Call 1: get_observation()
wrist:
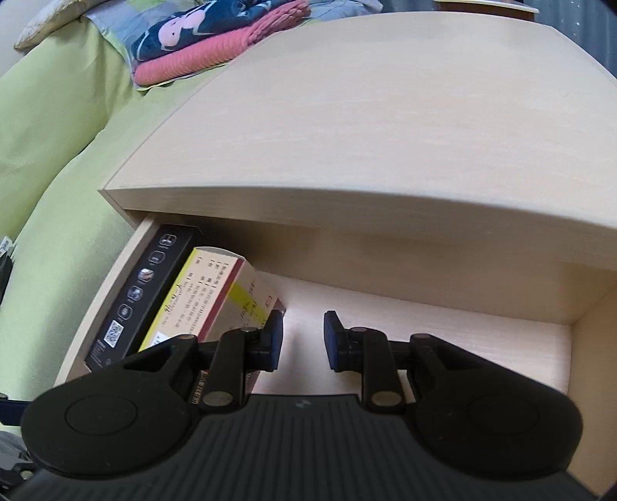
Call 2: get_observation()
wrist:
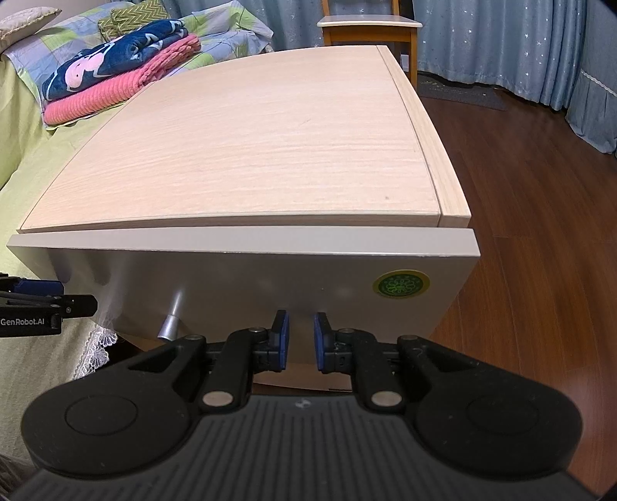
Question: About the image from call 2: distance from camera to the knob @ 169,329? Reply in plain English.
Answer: Roughly 15.5cm from the viewpoint.

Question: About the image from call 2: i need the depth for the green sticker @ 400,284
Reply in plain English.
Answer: I'd estimate 10.9cm.

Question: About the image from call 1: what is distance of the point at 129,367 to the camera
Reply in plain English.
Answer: About 6.4cm.

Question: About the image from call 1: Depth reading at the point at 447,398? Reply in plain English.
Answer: Depth: 5.1cm.

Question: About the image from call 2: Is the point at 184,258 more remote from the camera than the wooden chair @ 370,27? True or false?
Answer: false

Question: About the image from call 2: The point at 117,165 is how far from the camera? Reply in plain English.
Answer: It's roughly 18.7cm from the lens.

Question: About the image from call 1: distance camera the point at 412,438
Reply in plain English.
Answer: 4.3cm from the camera.

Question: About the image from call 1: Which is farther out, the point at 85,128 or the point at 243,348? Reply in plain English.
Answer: The point at 85,128 is the farther one.

